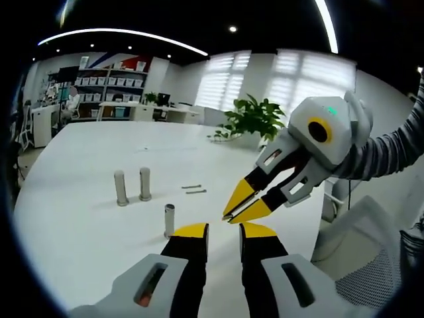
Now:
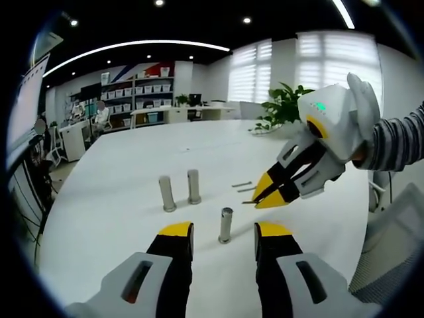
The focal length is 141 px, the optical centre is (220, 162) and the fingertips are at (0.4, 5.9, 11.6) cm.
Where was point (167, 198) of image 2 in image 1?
[121, 193]
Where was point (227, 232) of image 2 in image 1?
[171, 227]
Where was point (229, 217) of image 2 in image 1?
[172, 213]
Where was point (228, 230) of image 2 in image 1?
[172, 226]
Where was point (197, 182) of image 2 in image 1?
[148, 180]
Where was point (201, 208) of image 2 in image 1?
[151, 205]
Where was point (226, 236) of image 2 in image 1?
[170, 231]
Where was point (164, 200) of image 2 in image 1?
[118, 195]
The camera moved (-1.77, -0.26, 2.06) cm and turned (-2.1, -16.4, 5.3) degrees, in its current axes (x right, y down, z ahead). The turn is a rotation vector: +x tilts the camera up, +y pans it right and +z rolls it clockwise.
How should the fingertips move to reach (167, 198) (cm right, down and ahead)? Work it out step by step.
Same point in image 1: (121, 193)
Lens distortion: too large to triangulate
Depth ≈ 22.2 cm
Right of the camera ≈ -9.0 cm
Down from the camera ≈ 6.2 cm
Offset = (right, down, depth) - fingertips = (-9.0, 6.2, 22.2) - (0.4, 5.9, 11.6) = (-9.4, 0.3, 10.6) cm
Between the fingers? no
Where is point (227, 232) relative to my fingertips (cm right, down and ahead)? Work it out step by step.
Same point in image 1: (171, 227)
Lens distortion: too large to triangulate
Depth ≈ 17.4 cm
Right of the camera ≈ 0.8 cm
Down from the camera ≈ 9.5 cm
Offset = (right, down, depth) - fingertips = (0.8, 9.5, 17.4) - (0.4, 5.9, 11.6) = (0.4, 3.6, 5.8) cm
Between the fingers? no
